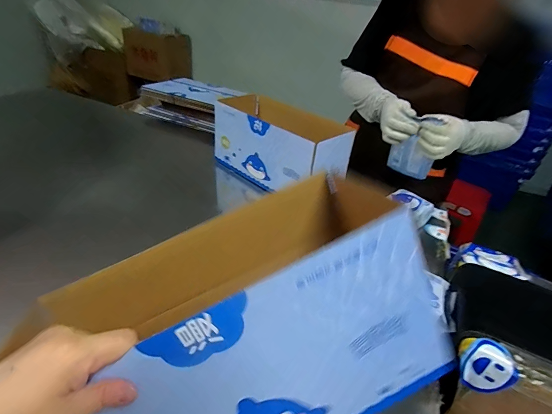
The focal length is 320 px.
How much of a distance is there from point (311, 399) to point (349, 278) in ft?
0.430

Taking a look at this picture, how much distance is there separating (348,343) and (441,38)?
3.041 ft

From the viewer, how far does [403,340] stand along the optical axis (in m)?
0.318

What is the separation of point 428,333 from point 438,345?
0.023m

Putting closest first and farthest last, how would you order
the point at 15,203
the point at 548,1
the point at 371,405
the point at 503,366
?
the point at 371,405 < the point at 503,366 < the point at 548,1 < the point at 15,203

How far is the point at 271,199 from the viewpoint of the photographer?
0.440 meters

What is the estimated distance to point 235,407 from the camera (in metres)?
0.291

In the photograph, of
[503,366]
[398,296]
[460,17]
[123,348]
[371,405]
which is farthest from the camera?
[460,17]

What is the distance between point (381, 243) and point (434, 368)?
0.549 ft

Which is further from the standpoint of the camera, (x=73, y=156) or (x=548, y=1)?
(x=73, y=156)

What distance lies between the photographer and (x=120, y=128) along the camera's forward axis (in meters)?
2.370

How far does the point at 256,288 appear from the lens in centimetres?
26.2

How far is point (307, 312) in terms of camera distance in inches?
11.02

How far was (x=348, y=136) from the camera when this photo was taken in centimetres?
94.0

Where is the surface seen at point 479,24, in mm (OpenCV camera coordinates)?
(526, -471, 836)

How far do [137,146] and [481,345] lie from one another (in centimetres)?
242.0

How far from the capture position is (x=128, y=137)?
2.392m

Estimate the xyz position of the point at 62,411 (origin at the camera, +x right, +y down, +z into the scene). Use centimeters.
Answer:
(-14.3, 13.7, 21.8)

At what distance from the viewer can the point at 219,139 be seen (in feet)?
3.723

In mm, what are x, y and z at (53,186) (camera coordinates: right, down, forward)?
(-1552, -142, 2265)

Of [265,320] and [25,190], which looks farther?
[25,190]

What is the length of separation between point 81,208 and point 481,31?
2.480 m

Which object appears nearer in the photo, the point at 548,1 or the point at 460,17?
the point at 548,1
